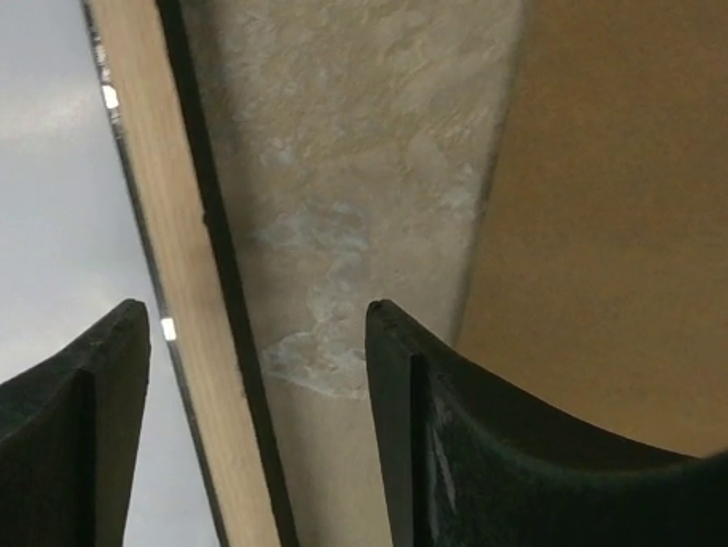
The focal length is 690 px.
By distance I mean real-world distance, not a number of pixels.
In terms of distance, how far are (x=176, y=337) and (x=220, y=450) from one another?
0.035m

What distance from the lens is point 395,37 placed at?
16.3cm

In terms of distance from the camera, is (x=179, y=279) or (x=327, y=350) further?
(x=327, y=350)

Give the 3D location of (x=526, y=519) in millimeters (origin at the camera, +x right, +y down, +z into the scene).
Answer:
(14, 22, 65)

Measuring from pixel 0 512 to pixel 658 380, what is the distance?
17.3 cm

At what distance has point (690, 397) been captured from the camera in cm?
19.8

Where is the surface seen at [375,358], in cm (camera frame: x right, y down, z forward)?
(0.2, 1.7, 14.3)

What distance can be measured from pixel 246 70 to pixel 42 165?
0.199ft

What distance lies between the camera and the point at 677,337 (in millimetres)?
191

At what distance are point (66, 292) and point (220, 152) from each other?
0.062m

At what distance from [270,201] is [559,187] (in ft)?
0.235

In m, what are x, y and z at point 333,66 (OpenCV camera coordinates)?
(-0.008, -0.050, 0.165)

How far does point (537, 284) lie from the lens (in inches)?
7.31

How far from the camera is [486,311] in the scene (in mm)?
188

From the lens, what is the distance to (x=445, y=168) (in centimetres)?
17.5

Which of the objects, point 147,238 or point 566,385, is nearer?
point 147,238

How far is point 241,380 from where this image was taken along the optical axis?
17.9cm

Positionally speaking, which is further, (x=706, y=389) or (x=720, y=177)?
(x=706, y=389)

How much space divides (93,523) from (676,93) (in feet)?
0.500

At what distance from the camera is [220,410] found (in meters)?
0.180

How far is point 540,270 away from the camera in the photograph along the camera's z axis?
18.4cm
